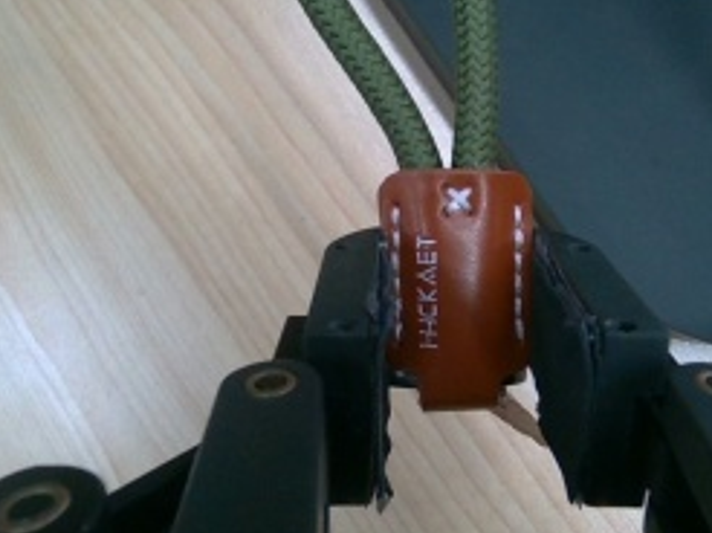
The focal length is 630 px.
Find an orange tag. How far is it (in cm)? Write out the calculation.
Pixel: (452, 212)
Endpoints: (455, 172), (455, 406)
Apparent size = 406 - 172 = 234 px
Real size ≈ 3.2 cm
Depth = focal length * real size / apparent size = 630 * 3.2 / 234 = 8.6 cm
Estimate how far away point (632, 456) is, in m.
0.07
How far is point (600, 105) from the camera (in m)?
0.25
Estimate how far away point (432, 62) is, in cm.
25.3
